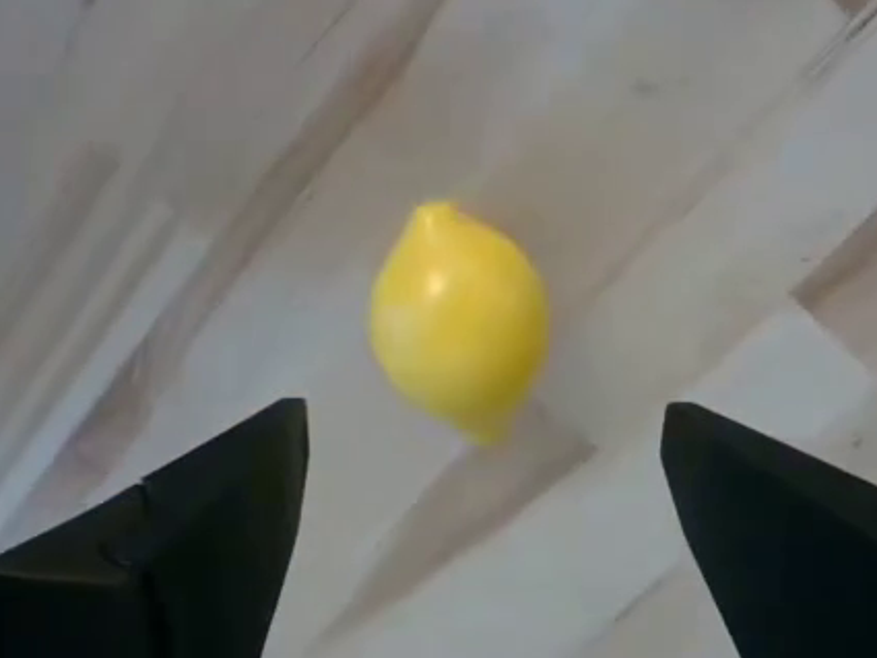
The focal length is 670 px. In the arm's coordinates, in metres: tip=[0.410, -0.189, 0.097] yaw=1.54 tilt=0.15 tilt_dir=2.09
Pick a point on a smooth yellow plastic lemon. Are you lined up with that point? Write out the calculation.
Smooth yellow plastic lemon: pixel (459, 322)
Spot straight below the gripper: (443, 358)
Offset right in the image ≈ 0.004 m
Offset up in the image ≈ 0.008 m
Image right, in the arm's axes = (cos(yaw), sin(yaw)) = (cos(1.54), sin(1.54)) = (0.031, 1.000)
Image up, in the arm's axes = (-sin(yaw), cos(yaw)) = (-1.000, 0.031)
Move = offset right · image right + offset up · image up = 0.004 · (0.031, 1.000) + 0.008 · (-1.000, 0.031) = (-0.008, 0.004) m
New position = tip + move = (0.410, -0.189) + (-0.008, 0.004) = (0.402, -0.185) m
Length of the move = √((-0.008)² + 0.004²) = 0.009 m
Lined up (within 0.02 m)? 0.009 < 0.02, so yes
